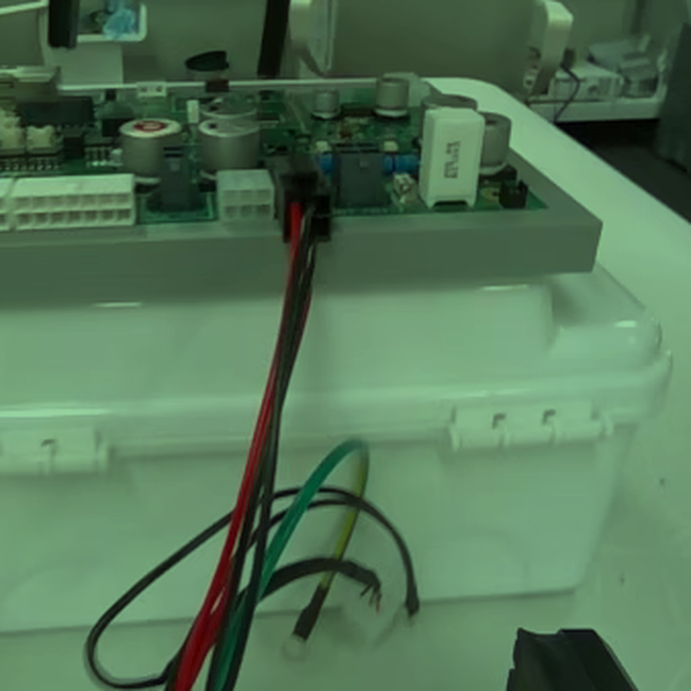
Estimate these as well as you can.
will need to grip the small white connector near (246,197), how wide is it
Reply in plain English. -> 0.016 metres or so.
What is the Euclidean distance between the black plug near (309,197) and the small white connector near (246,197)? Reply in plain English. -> It comes to 0.018 metres.
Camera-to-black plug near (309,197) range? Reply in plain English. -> The black plug near (309,197) sits about 0.212 metres away.
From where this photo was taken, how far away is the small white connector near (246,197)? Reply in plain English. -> Roughly 0.218 metres.
